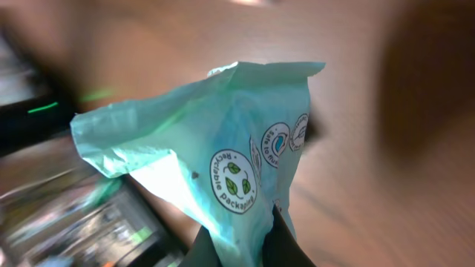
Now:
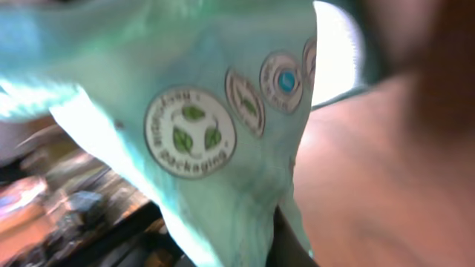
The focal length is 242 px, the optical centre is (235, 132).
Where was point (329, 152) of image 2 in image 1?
hidden
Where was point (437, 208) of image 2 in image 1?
[346, 229]
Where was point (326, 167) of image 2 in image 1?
hidden
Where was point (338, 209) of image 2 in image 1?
hidden
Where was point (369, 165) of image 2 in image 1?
[297, 203]
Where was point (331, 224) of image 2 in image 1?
hidden
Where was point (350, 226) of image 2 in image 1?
hidden
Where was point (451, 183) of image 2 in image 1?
[349, 210]
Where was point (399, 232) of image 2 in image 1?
[329, 252]
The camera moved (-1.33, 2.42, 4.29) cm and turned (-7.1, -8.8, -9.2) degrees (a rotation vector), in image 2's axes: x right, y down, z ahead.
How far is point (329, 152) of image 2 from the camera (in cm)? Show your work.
Same point in image 1: hidden, so can't triangulate
Estimated depth ≈ 17.7 cm
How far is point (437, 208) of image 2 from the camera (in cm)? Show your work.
Same point in image 1: (346, 229)
Lens distortion: small
Corrected for the turn = (346, 229) rotated by (7.1, 8.8, 9.2) degrees = (372, 222)
Disparity in x = 372 - 437 = -65 px
Pixels from centre = 372 - 235 = 137 px
Depth = (focal length × move right - pixels from centre × move ahead) / disparity = (242 × (-1.33) - 137 × 4.29) / (-65) = (-321.86 - 587.73) / (-65) = -909.59 / (-65) = 14.0 cm
